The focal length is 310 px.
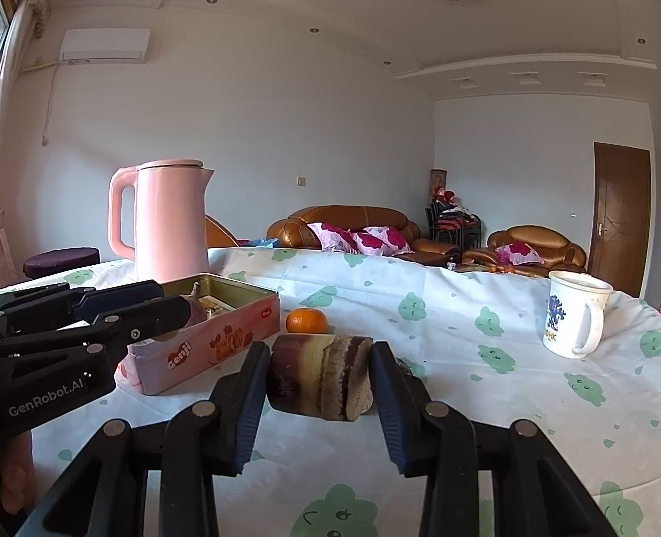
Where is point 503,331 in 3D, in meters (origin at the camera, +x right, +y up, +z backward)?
(0.248, -0.089, -0.384)

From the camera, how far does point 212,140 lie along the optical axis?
2.442 meters

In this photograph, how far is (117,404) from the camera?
191 mm

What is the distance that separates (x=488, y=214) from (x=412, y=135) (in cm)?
159.5

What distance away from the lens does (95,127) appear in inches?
68.17

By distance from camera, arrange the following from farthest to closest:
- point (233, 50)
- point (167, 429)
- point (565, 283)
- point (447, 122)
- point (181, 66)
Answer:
1. point (447, 122)
2. point (233, 50)
3. point (181, 66)
4. point (565, 283)
5. point (167, 429)

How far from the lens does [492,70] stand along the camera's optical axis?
9.586 ft

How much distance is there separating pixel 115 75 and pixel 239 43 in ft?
4.116

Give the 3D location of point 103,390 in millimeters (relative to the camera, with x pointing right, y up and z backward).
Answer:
(-82, -45, -83)

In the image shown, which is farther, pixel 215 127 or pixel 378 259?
pixel 215 127

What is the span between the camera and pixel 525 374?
26.7 centimetres

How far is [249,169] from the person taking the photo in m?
2.736

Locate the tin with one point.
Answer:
(214, 341)

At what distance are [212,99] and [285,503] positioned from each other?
2959 millimetres

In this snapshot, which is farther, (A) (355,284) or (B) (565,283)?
(A) (355,284)

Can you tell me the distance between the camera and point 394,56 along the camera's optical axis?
10.524ft

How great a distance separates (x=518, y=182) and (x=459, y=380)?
14.290 ft

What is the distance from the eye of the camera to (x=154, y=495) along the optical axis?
0.385 ft
